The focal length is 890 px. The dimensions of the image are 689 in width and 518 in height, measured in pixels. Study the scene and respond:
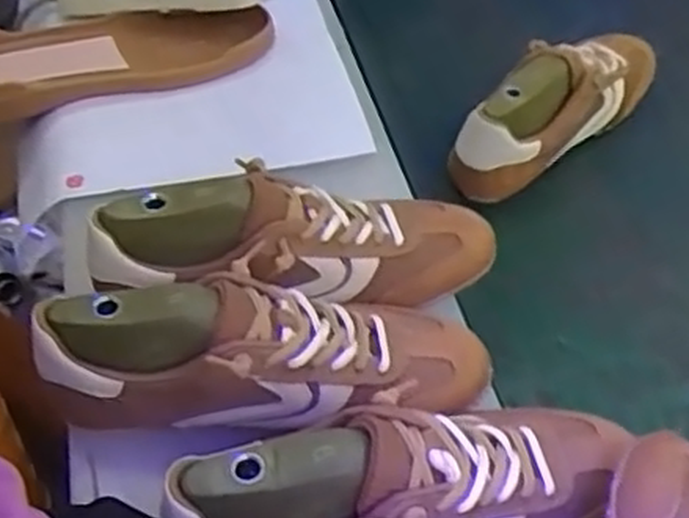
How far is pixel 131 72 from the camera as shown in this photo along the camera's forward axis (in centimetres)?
69.1

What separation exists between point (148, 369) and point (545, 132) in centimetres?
36.9

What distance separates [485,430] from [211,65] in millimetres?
402

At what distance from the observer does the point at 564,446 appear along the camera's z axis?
0.444 meters

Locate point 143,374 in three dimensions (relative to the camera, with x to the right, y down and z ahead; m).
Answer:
(-0.104, 0.059, 0.456)

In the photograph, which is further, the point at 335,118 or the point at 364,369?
the point at 335,118

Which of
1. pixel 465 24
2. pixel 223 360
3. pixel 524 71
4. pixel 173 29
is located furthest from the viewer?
pixel 465 24

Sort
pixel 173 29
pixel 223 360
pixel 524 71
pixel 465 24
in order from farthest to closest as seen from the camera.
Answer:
pixel 465 24 → pixel 173 29 → pixel 524 71 → pixel 223 360

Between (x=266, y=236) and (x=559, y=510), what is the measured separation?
20.8 cm

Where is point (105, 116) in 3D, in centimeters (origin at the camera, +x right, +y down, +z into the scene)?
(-18.9, -11.3, 70.0)

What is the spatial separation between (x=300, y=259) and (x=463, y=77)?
0.440m

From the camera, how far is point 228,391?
45.2 cm

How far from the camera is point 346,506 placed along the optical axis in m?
0.395

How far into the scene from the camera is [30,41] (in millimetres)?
717

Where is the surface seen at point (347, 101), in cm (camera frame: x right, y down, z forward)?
(0.3, -13.6, 76.6)

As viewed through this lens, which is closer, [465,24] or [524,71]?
[524,71]

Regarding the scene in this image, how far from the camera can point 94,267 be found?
0.515 m

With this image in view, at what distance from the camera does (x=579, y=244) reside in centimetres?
67.5

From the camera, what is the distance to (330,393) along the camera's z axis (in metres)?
0.461

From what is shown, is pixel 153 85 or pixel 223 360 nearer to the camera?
pixel 223 360

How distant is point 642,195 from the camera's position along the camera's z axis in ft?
2.341

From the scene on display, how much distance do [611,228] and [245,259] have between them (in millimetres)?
330

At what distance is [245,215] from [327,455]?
0.519 ft
